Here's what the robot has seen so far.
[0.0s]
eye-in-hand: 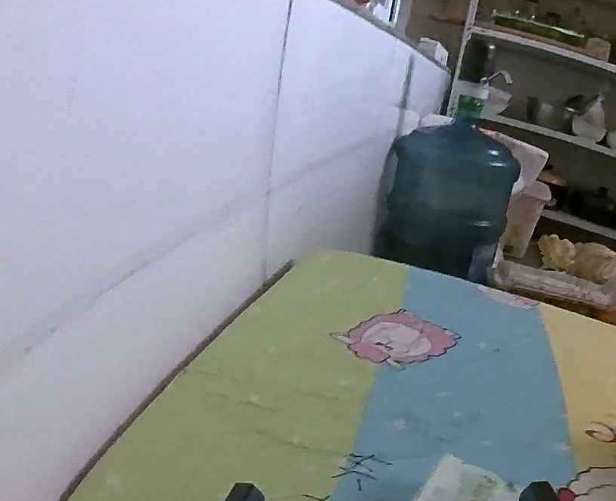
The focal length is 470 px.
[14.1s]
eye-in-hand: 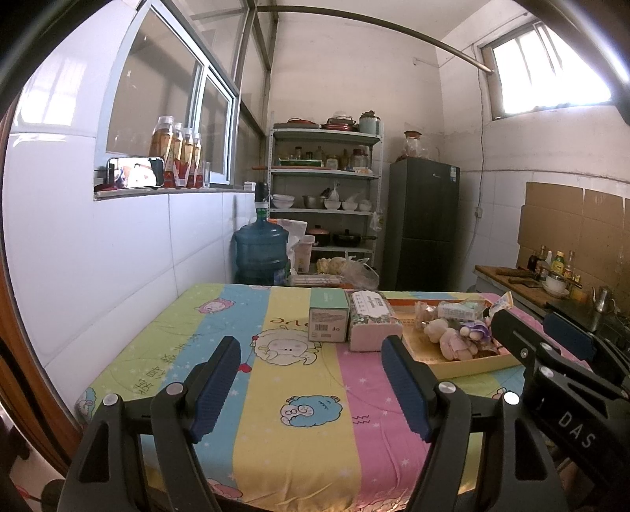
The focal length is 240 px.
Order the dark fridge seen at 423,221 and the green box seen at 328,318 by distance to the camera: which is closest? green box
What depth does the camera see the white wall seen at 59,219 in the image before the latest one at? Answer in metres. 0.183
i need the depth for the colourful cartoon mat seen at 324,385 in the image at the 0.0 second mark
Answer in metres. 0.273
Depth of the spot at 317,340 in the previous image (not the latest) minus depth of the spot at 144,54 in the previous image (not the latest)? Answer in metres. 0.108
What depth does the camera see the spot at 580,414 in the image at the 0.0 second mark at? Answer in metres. 0.251
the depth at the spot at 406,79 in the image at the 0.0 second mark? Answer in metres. 0.913
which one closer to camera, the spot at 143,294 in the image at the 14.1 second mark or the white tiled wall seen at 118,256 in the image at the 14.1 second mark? white tiled wall seen at 118,256 in the image at the 14.1 second mark
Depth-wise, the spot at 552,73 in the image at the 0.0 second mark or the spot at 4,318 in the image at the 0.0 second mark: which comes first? spot at 4,318 in the image at the 0.0 second mark
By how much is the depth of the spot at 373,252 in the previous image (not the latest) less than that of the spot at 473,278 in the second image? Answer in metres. 0.889
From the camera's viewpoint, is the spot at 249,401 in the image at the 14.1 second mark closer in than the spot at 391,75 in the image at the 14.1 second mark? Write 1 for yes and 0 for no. 1
